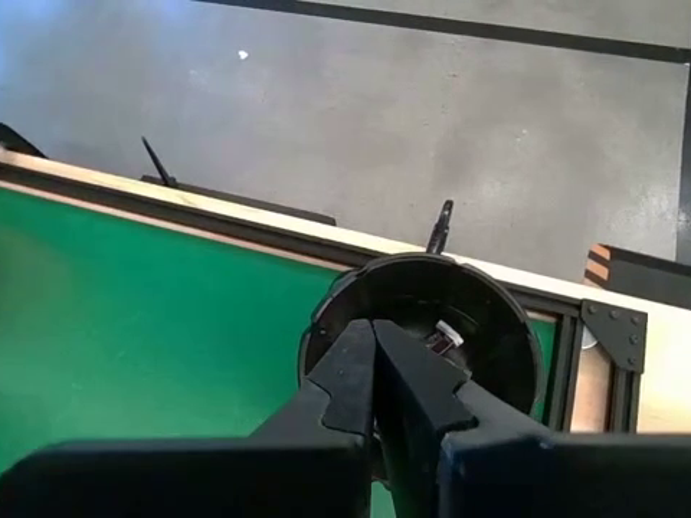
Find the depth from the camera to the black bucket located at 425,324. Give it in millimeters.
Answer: It's about 474 mm away.
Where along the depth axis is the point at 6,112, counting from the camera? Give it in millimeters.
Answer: Somewhere near 1838 mm.
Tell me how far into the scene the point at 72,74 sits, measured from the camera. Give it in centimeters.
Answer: The depth is 189.1 cm.
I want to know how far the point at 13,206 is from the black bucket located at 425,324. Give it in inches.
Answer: Approximately 21.7 in.
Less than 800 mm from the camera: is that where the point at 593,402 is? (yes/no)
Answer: Yes.
